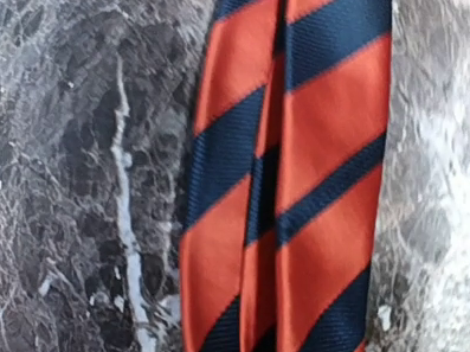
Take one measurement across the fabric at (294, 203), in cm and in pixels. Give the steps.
Actual size ~ 5.4 cm
Edge pixels: (188, 197), (376, 208)
Size in the image = sqrt((376 - 188)**2 + (208 - 197)**2) = 188 px
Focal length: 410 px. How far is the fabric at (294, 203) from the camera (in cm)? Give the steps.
Distance from the camera = focal length * actual size / size in the image = 410 * 5.4 / 188 = 11.8 cm
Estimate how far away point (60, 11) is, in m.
0.14
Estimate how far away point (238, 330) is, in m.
0.11
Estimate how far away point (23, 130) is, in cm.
13.8
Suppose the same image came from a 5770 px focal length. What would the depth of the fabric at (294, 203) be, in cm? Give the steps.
Distance from the camera = focal length * actual size / size in the image = 5770 * 5.4 / 188 = 165.7 cm
